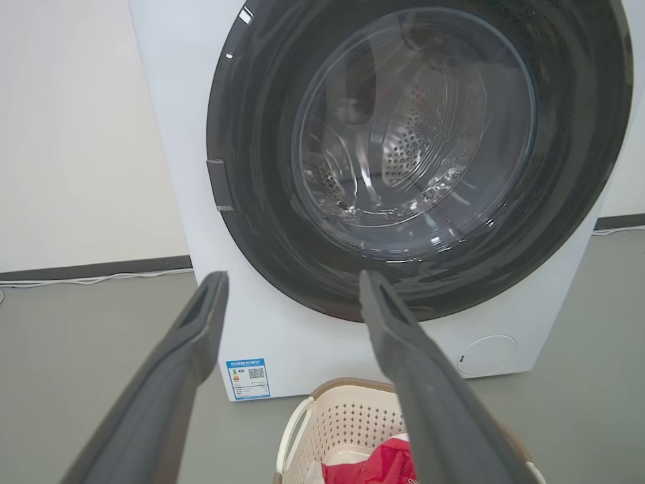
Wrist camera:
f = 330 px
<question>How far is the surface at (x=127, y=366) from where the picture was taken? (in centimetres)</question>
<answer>The camera is 70.5 centimetres from the surface at (x=127, y=366).</answer>
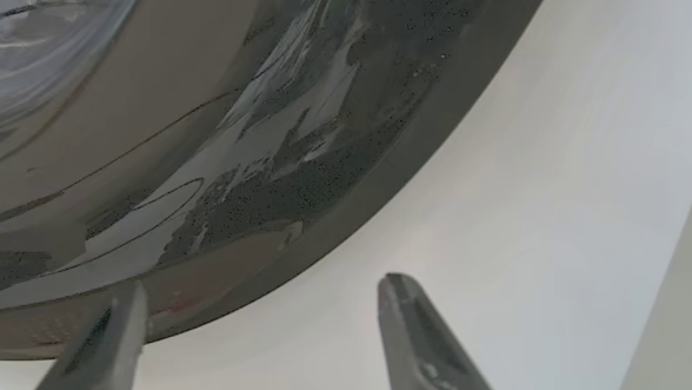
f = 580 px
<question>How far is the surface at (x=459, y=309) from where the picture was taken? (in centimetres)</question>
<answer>The camera is 27.9 centimetres from the surface at (x=459, y=309).</answer>
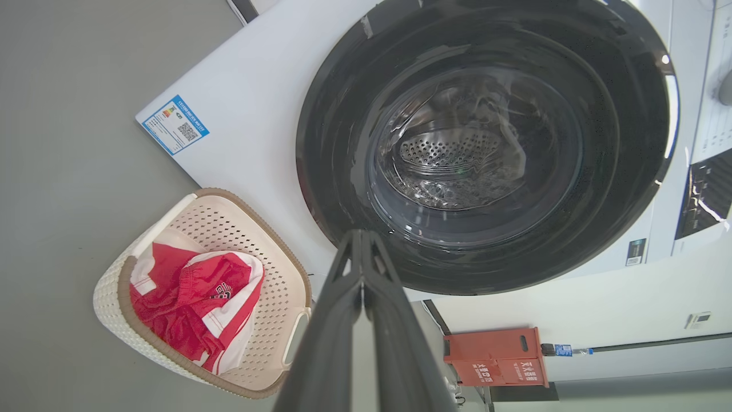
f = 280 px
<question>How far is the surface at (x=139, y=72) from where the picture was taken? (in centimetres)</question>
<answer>The camera is 48.9 centimetres from the surface at (x=139, y=72).</answer>
